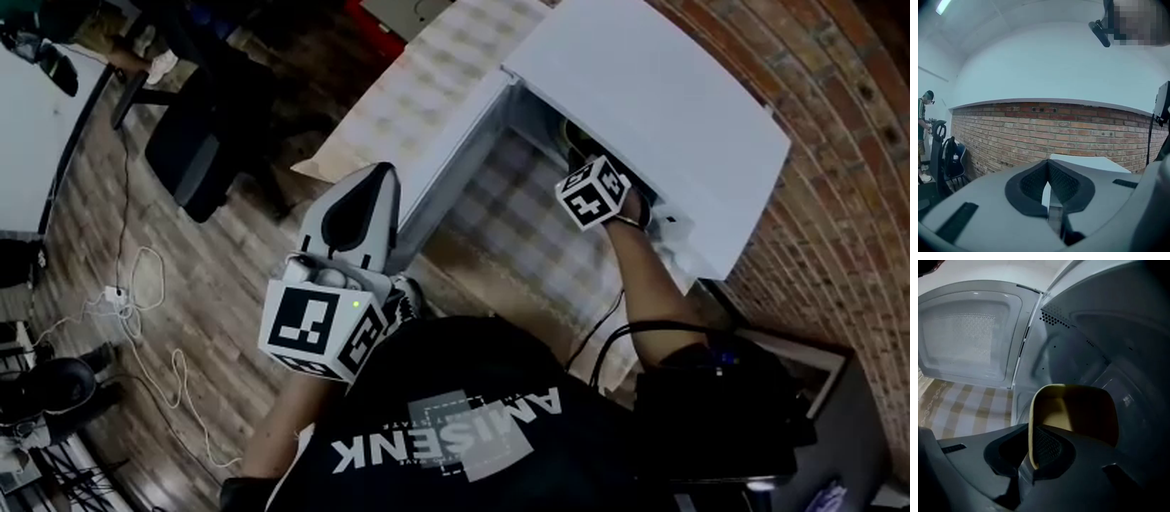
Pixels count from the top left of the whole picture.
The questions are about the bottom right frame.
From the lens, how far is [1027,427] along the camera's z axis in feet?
0.310

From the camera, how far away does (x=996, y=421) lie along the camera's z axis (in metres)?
0.150

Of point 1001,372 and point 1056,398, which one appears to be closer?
point 1056,398

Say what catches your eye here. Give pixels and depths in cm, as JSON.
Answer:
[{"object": "square yellow plastic food container", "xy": [1077, 413], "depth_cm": 14.6}, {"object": "white metal microwave", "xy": [1075, 344], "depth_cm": 15.6}]

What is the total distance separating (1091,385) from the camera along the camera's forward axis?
0.915 feet

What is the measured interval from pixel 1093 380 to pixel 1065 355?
17.4 centimetres

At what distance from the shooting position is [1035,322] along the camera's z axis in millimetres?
111

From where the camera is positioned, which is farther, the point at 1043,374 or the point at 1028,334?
the point at 1043,374

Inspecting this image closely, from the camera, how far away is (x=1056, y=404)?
0.143 metres

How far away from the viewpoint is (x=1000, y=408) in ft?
0.579

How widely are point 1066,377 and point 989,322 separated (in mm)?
236

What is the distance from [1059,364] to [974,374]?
0.770 feet

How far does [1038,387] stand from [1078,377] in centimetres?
13.6

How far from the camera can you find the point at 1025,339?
131mm

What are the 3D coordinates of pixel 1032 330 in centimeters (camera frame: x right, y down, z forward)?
(-1.9, -10.6, 12.1)

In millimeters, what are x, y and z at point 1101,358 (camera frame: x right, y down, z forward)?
(178, -84, 197)

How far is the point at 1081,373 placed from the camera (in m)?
0.230

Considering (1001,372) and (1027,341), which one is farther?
(1001,372)
